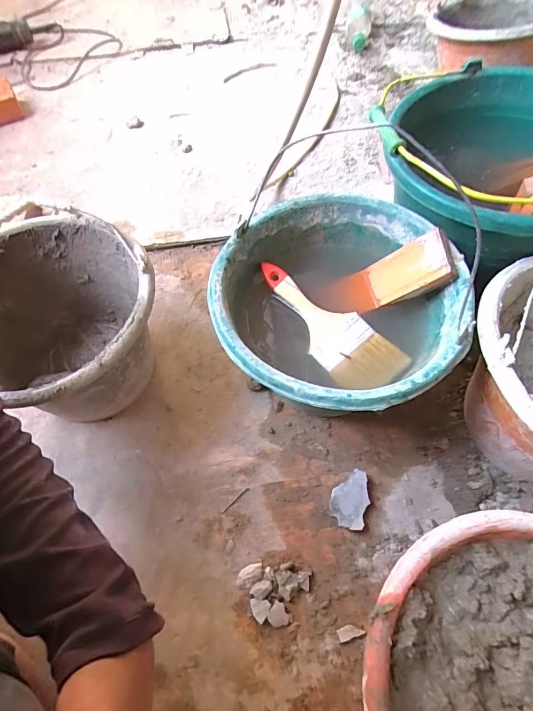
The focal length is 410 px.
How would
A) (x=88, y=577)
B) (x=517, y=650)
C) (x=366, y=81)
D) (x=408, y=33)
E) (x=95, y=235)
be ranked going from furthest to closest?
(x=408, y=33), (x=366, y=81), (x=95, y=235), (x=517, y=650), (x=88, y=577)

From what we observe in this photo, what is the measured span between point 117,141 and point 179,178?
0.173m

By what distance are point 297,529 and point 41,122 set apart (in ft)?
3.269

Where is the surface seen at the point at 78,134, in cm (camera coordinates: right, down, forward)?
(-39.5, -46.5, 85.4)

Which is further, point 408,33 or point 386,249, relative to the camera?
point 408,33

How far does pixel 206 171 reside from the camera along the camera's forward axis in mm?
776

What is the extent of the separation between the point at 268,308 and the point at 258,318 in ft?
0.055

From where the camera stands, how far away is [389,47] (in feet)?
3.443

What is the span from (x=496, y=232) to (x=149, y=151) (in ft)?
2.350

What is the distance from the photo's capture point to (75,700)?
201 millimetres

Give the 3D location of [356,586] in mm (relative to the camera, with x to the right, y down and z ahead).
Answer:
(95, 244, 430)

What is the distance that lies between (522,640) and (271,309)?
1.179 feet

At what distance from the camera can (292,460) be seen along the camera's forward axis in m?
0.505

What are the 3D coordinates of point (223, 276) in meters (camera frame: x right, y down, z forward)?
(-0.045, -0.082, 0.425)

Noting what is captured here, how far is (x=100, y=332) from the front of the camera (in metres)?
0.604

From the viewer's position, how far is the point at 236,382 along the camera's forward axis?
0.564 metres

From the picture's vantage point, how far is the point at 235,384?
1.850ft

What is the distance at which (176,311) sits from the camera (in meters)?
0.633

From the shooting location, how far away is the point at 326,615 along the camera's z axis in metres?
0.418

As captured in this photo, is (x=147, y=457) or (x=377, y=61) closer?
(x=147, y=457)

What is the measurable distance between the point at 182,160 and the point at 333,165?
0.998ft

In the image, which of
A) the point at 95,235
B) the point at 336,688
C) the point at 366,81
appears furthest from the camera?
the point at 366,81

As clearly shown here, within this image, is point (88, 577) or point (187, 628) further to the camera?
point (187, 628)
